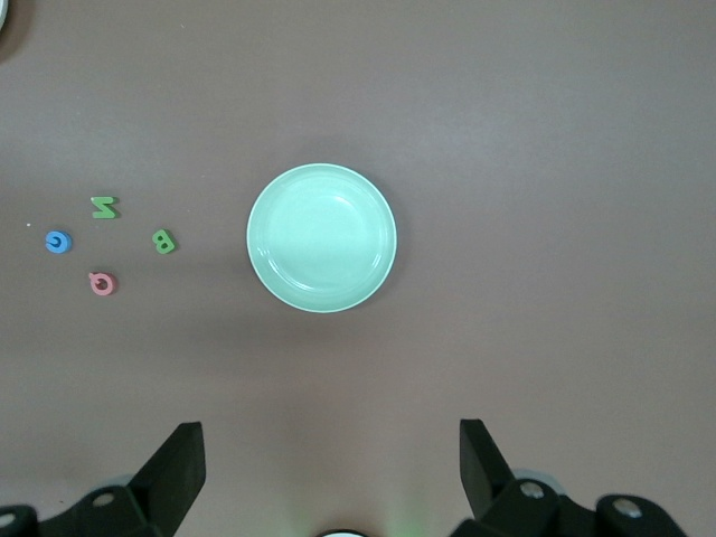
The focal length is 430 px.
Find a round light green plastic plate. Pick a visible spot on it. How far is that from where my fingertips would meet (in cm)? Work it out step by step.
Where the fingertips would meet: pixel (332, 427), depth ≈ 16.4 cm
Round light green plastic plate: pixel (321, 237), depth ≈ 59.3 cm
Ahead = object depth - fingertip depth = 59.3 - 16.4 = 42.9 cm
Right of the fingertips ≈ -4.2 cm
Down from the fingertips ≈ -10.4 cm
Total distance = √(ahead² + right² + down²) = √(42.9² + (-4.2)² + (-10.4)²) = 44.3 cm
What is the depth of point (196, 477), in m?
0.14
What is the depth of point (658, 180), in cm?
56.3
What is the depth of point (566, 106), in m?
0.55
